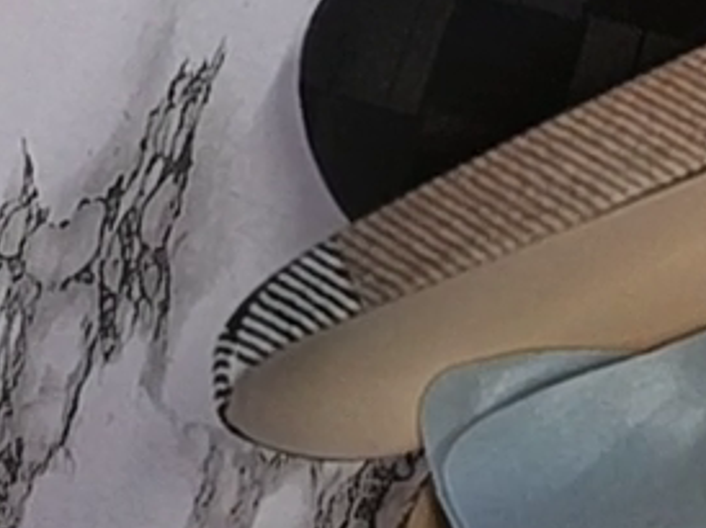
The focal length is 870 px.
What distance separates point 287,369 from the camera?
0.091 metres

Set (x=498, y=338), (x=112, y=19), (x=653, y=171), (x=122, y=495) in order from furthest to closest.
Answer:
(x=112, y=19), (x=122, y=495), (x=498, y=338), (x=653, y=171)

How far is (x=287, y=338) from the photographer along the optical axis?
86 millimetres

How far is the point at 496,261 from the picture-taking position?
81mm

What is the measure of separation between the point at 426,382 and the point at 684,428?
0.111ft

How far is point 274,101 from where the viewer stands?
176 mm

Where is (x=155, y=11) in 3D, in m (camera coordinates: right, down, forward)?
(-0.047, -0.058, 0.194)

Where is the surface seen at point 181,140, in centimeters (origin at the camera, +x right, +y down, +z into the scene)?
(-3.7, -2.6, 18.4)

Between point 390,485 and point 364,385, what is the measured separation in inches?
2.23

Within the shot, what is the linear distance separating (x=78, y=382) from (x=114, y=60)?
7.4 centimetres

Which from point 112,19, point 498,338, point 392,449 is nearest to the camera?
point 498,338

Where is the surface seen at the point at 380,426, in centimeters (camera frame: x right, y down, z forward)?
(0.3, 2.2, 11.6)

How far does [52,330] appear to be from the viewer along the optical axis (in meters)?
0.190

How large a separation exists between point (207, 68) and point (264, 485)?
88mm

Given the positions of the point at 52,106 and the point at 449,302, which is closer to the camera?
the point at 449,302

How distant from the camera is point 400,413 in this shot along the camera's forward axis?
0.115 m

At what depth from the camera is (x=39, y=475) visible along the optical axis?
0.607 ft

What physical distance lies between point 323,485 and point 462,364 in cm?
6.1

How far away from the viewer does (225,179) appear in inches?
7.00

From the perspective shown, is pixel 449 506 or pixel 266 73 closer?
pixel 449 506

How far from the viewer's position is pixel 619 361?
11.1 cm

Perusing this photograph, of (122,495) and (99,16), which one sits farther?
(99,16)

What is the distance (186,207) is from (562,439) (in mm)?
100
